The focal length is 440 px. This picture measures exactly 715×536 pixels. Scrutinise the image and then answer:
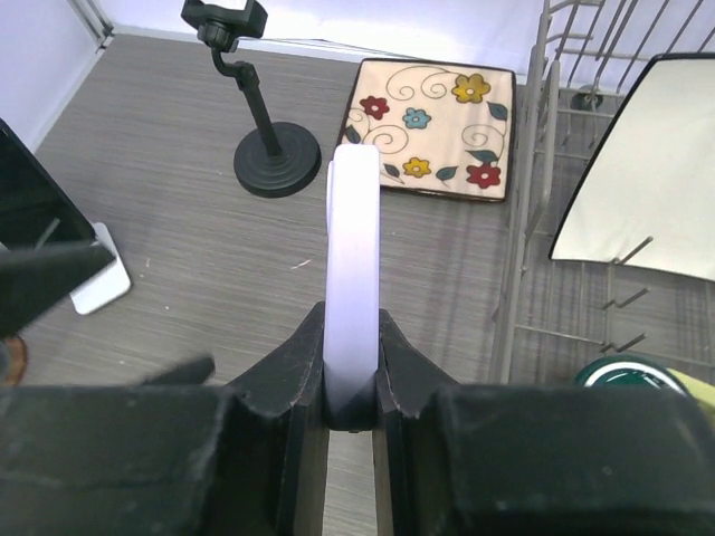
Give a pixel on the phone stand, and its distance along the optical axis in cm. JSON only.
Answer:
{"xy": [263, 146], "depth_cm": 55.3}

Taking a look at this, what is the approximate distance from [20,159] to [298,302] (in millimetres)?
299

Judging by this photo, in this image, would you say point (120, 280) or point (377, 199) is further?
point (120, 280)

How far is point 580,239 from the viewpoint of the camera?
0.410 metres

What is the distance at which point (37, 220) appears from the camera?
43.7 centimetres

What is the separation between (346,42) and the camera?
66.9cm

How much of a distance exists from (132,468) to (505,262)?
0.477 metres

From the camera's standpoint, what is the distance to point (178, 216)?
54.2cm

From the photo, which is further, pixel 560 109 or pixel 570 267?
pixel 560 109

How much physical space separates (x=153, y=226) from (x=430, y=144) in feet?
1.178

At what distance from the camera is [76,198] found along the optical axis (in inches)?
22.28

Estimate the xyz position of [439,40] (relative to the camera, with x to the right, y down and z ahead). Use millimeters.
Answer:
(115, -325, 623)

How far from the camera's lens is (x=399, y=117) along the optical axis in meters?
0.568

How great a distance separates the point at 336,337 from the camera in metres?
0.102

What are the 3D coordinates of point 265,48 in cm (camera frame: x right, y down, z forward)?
(-14.3, -33.4, 66.2)

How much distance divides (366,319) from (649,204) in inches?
14.13

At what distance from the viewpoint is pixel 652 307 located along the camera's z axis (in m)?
0.451

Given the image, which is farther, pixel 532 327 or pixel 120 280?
pixel 120 280
